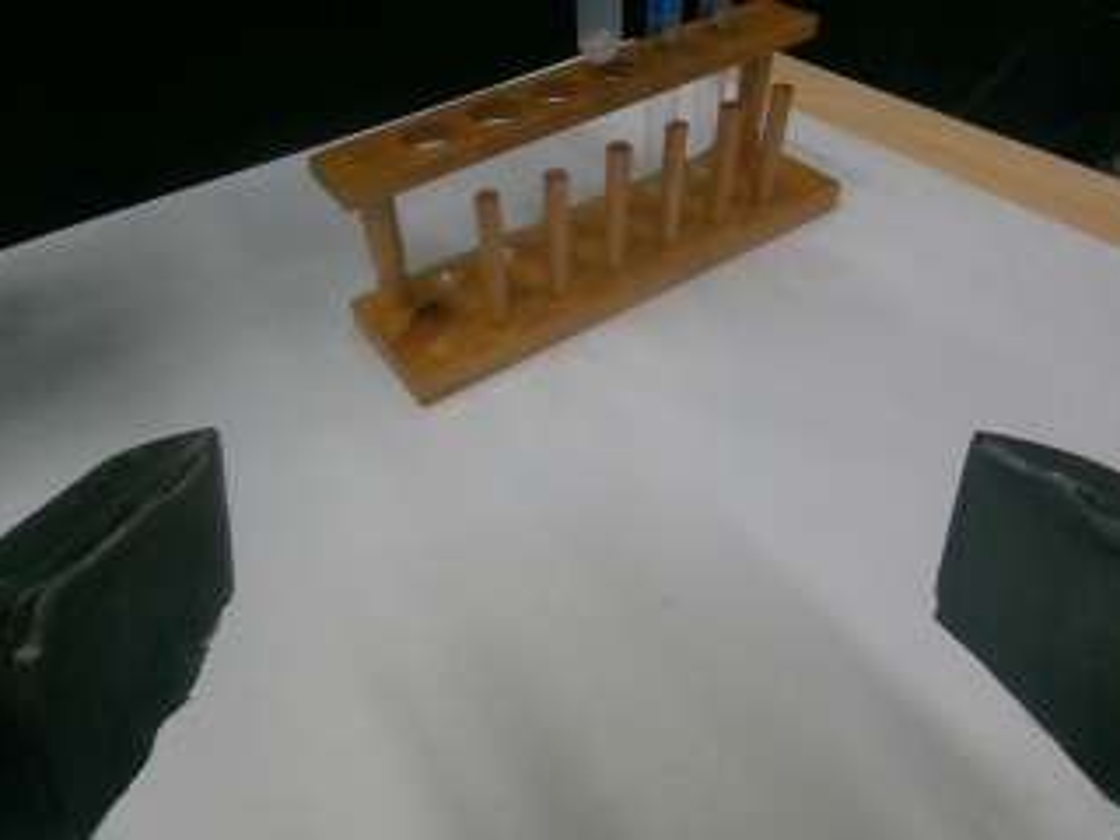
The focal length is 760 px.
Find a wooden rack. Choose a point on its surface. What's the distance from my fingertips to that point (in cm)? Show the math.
Where the fingertips would meet: at (566, 463), depth: about 11.2 cm
Wooden rack: at (460, 320), depth: about 32.3 cm
Forward = object depth - fingertip depth = 32.3 - 11.2 = 21.1 cm
Right of the fingertips: about -2.8 cm
Down from the fingertips: about -4.8 cm
Straight-line distance = sqrt(forward^2 + right^2 + down^2) = sqrt(21.1^2 + (-2.8)^2 + (-4.8)^2) = 21.8 cm
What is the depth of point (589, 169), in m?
0.428
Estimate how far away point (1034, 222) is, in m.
0.364
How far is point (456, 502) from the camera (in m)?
0.274
